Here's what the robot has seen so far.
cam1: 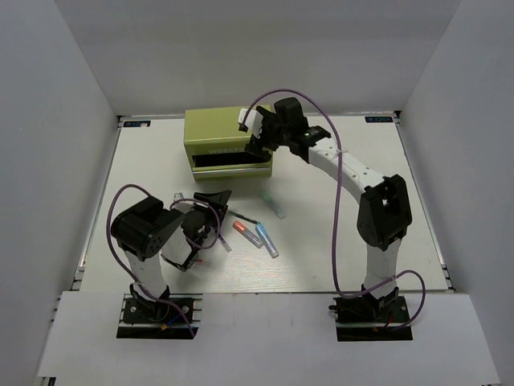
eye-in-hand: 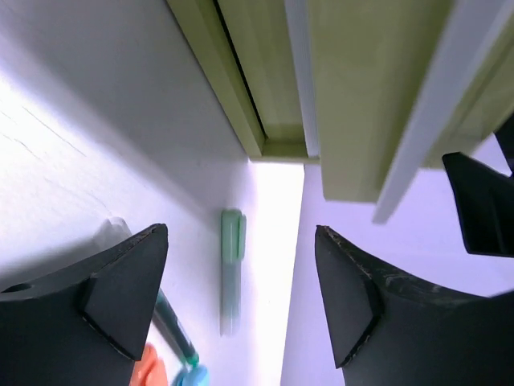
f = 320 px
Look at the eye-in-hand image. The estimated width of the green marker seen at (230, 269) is 18 millimeters.
